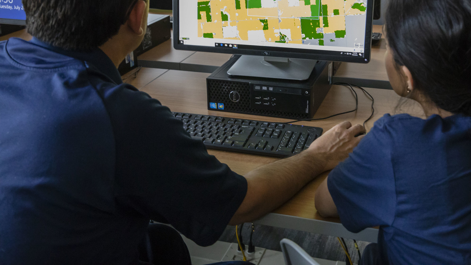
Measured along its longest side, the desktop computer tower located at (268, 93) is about 1.0 feet.
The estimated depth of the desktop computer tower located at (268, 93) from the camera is 5.5 feet.
